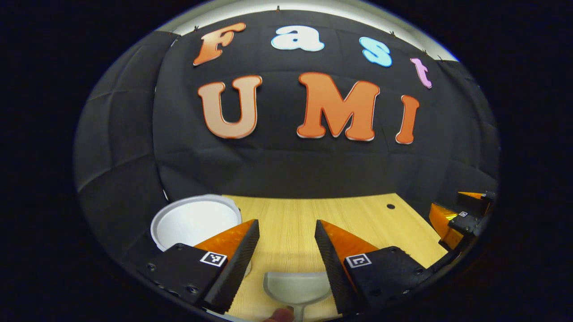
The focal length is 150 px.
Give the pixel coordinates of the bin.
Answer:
[195,223]

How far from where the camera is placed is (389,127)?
388mm

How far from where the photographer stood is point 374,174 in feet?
1.560

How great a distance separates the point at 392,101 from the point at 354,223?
0.488 m

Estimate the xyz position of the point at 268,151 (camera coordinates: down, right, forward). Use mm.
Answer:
(-42, -54, 444)

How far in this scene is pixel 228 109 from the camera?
0.381 metres

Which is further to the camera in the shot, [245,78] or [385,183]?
[385,183]

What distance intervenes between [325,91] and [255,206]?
1.601ft

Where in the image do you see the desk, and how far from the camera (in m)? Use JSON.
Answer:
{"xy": [358, 214], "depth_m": 0.430}

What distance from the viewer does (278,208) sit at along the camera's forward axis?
1.601 feet

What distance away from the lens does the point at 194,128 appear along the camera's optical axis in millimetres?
411

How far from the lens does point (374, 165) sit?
458 millimetres

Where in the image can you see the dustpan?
[297, 288]

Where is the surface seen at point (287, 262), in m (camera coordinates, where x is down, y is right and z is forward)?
(0.271, 0.002, 0.265)

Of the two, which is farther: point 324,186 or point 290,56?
point 324,186

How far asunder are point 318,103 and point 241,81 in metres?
0.235

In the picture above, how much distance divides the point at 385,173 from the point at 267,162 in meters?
0.457

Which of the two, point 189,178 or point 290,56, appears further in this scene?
point 189,178

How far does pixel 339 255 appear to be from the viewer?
0.072 meters

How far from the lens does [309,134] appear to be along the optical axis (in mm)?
408
